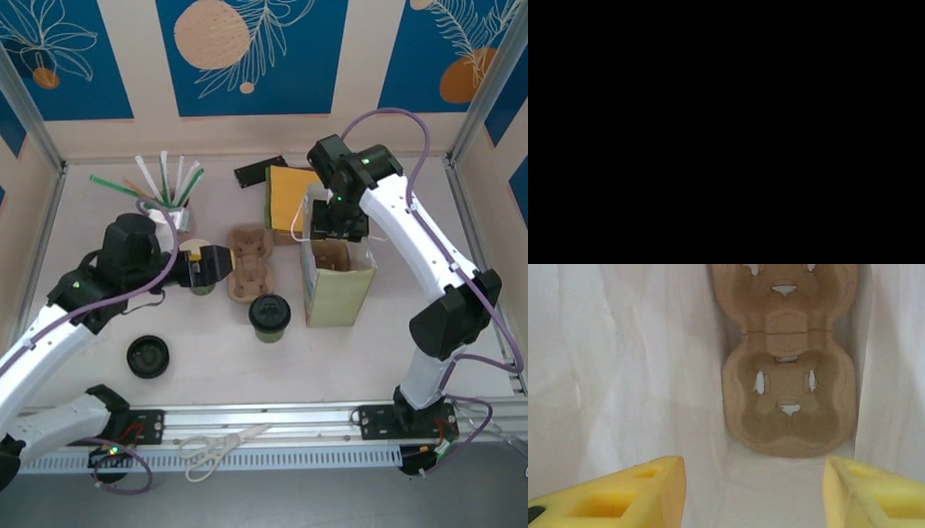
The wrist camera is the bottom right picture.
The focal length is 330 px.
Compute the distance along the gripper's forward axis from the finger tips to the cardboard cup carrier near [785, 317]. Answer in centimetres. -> approx. 17.3 centimetres
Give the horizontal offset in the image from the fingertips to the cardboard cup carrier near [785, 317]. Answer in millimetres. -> 24 millimetres right
